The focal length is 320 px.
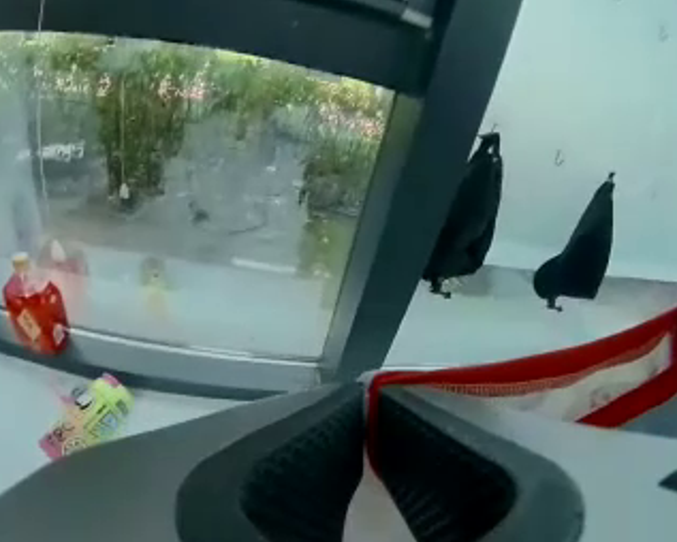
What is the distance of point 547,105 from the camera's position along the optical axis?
407mm

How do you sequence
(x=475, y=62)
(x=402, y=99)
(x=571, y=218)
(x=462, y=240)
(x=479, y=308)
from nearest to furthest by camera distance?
(x=475, y=62) < (x=402, y=99) < (x=462, y=240) < (x=571, y=218) < (x=479, y=308)

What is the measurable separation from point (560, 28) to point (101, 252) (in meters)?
0.84

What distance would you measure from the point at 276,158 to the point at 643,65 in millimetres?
672

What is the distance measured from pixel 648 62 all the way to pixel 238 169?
743 mm

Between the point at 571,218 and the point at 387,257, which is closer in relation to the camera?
the point at 387,257

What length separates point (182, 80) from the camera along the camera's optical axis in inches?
13.87

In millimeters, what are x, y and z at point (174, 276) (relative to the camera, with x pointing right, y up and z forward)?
(-290, -14, 544)

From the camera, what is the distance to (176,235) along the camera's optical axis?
0.50 meters

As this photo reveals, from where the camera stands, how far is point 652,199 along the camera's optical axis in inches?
21.11

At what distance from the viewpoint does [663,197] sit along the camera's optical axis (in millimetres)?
535

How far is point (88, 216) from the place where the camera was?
464 millimetres

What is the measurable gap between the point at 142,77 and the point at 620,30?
0.74 metres

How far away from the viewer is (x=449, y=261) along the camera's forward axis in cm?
49.9

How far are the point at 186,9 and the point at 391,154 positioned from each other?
10.97 inches

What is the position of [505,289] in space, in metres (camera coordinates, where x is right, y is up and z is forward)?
(0.362, -0.046, 0.652)

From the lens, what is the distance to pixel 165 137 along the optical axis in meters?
0.40

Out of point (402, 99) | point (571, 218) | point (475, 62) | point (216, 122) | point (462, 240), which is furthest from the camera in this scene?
point (571, 218)

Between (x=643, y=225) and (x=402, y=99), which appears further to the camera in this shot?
(x=643, y=225)

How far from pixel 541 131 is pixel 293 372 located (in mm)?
642

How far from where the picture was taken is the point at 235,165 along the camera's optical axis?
42.8 centimetres

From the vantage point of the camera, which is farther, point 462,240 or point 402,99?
point 462,240

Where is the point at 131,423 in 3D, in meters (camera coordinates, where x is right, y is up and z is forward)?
(-0.385, -0.290, 0.533)
